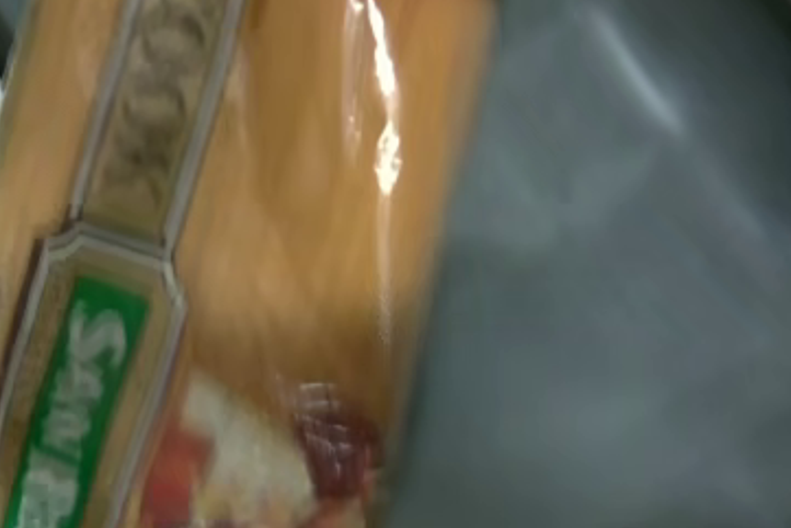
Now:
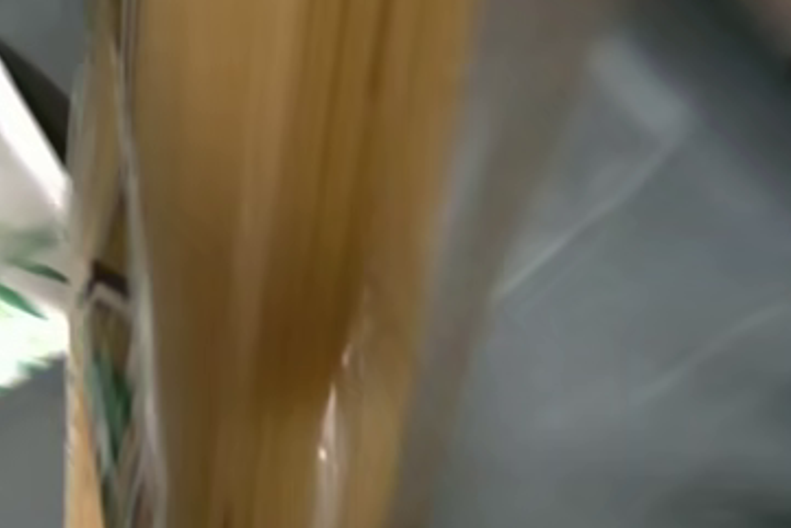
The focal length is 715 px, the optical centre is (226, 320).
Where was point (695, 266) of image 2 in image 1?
[705, 309]
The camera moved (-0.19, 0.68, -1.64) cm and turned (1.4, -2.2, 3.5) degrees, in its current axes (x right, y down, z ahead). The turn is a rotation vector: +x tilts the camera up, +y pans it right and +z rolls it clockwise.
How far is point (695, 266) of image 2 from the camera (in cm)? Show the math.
Same point in image 1: (705, 309)
Lens distortion: small
With the camera's turn undone = (705, 309) rotated by (-1.4, 2.2, -3.5) degrees = (744, 296)
Shift in x = 744 - 695 = 49 px
Pixels from centre = 744 - 226 = 518 px
Depth = (focal length × move right - pixels from centre × move ahead) / shift = (715 × (-0.19) - 518 × (-1.64)) / 49 = (-135.85 - (-849.52)) / 49 = 713.67 / 49 = 14.6 cm
